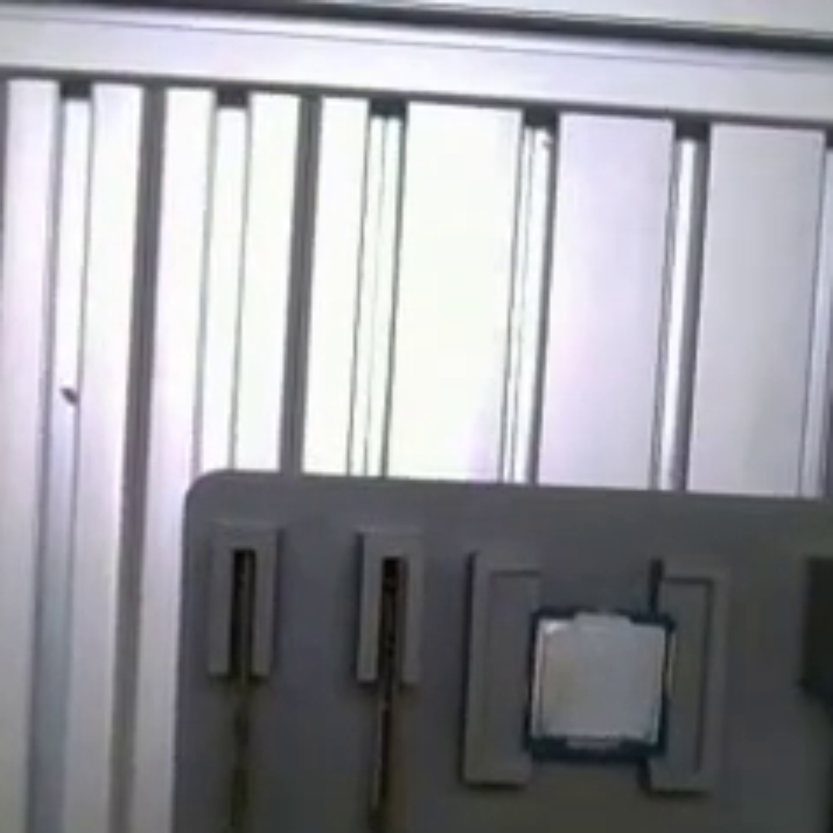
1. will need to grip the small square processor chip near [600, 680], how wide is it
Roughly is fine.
~3 centimetres
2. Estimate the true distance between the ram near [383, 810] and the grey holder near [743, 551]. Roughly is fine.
~11 centimetres
